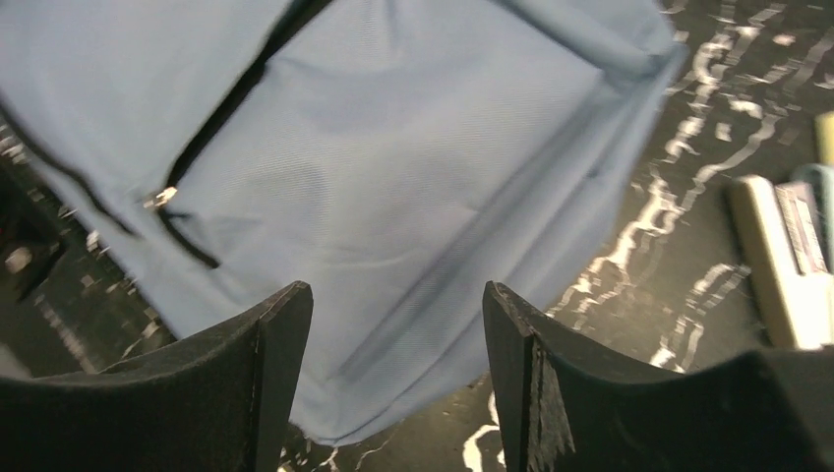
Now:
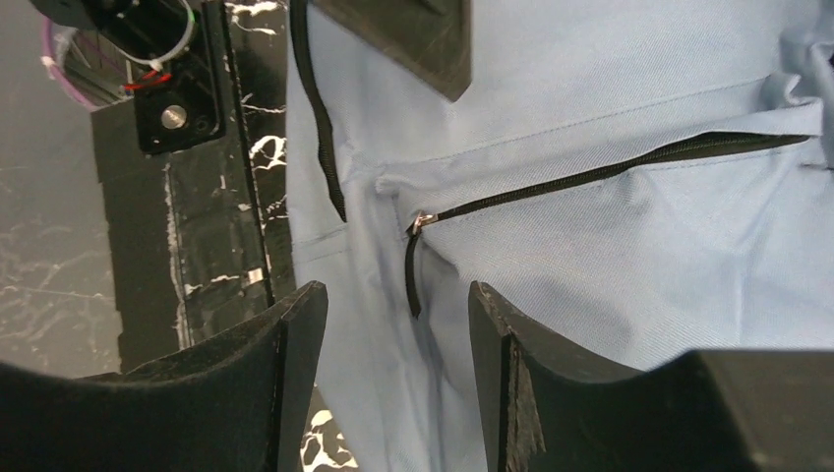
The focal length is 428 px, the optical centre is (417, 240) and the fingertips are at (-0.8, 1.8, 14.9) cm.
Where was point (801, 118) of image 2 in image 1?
out of view
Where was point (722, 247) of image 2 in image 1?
[379, 66]
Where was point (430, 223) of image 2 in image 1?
[171, 197]
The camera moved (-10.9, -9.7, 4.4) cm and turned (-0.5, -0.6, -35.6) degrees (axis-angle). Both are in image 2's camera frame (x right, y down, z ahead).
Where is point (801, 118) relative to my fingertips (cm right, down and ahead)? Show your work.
Same point in image 1: out of view, so can't triangulate
Estimated depth ≈ 20.7 cm
Right of the camera ≈ 18.8 cm
Down from the camera ≈ -6.0 cm
From the fingertips = (right, down, depth) - fingertips = (18.8, -6.0, 20.7) - (-0.8, 1.8, 14.9) = (19.6, -7.8, 5.8) cm
Between the fingers? no
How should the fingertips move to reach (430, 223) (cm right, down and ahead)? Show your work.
Same point in image 1: (171, 197)
Lens distortion: small
Without the rotation = (171, 197) rotated by (0.5, 0.6, 35.6) degrees = (248, 60)
Shift in x = 248 - 430 = -182 px
Pixels from centre = 248 - 417 = -169 px
Depth = (focal length × move right - pixels from centre × move ahead) / shift = (428 × (-10.9) - (-169) × 4.4) / (-182) = (-4665.2 - (-743.6)) / (-182) = -3921.6 / (-182) = 21.5 cm
Right of the camera = (x - centre x) × depth / focal length = (430 - 417) × 21.5 / 428 = 0.7 cm
Down from the camera = (y - centre y) × depth / focal length = (223 - 240) × 21.5 / 428 = -0.9 cm
From the fingertips = (right, down, depth) - fingertips = (0.7, -0.9, 21.5) - (-0.8, 1.8, 14.9) = (1.5, -2.7, 6.6) cm
Between the fingers? no
